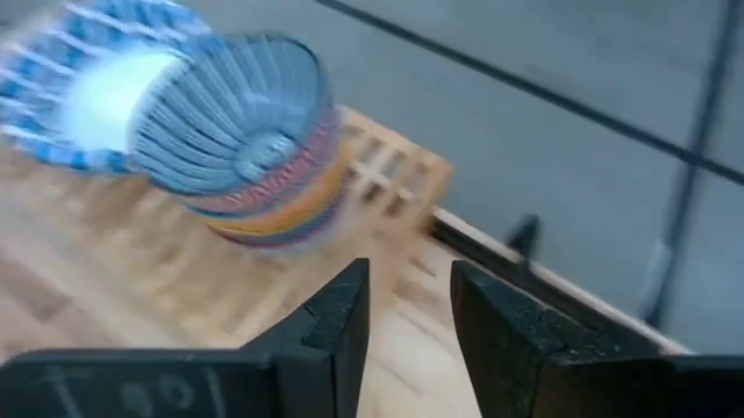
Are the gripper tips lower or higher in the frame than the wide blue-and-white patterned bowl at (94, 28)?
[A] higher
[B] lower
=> [B]
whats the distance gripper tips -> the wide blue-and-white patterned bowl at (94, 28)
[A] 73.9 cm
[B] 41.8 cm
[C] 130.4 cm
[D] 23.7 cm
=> [B]
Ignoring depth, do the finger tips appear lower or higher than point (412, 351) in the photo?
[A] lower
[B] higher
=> [B]
